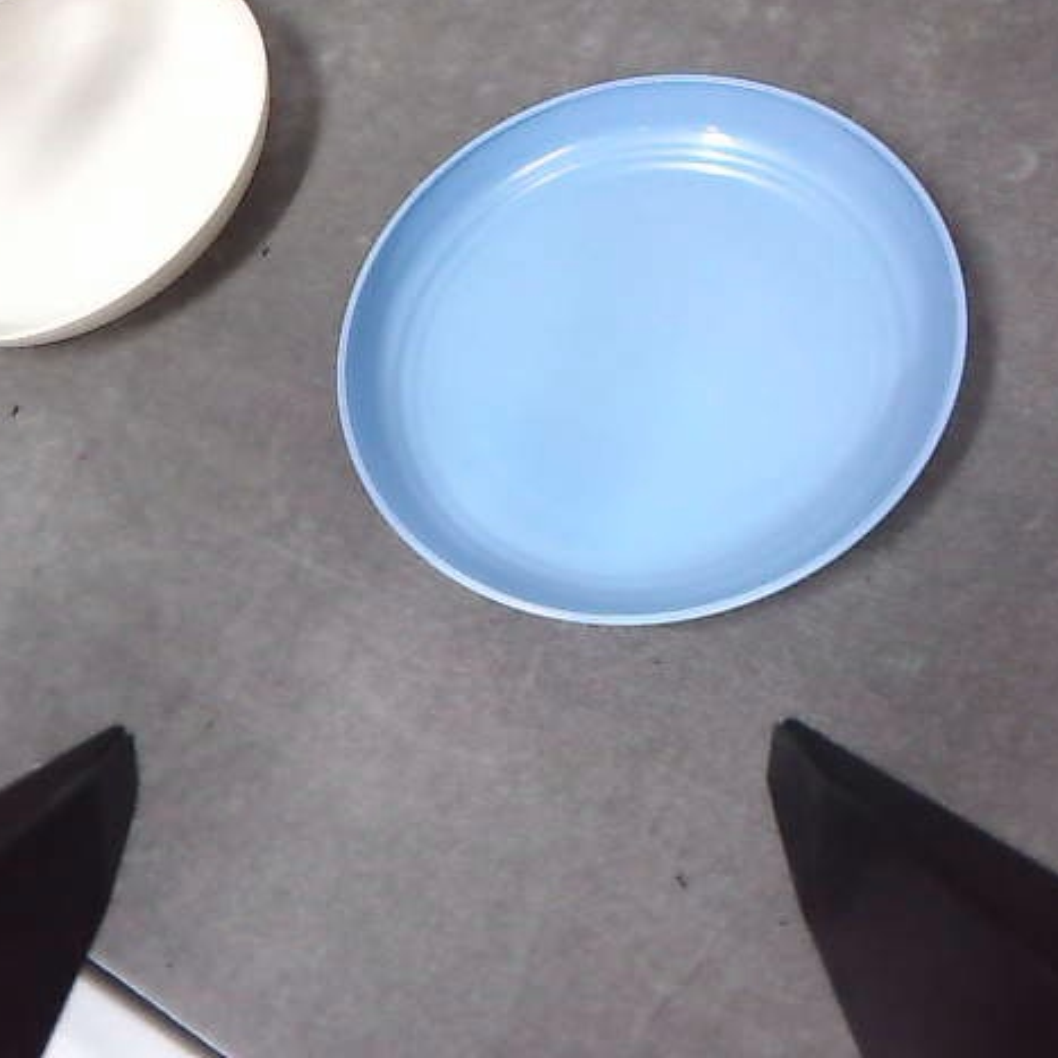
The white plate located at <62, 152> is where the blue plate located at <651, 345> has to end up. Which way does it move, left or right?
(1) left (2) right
(1) left
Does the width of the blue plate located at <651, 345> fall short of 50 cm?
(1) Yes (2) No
(1) Yes
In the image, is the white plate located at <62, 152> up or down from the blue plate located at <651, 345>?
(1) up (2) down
(1) up
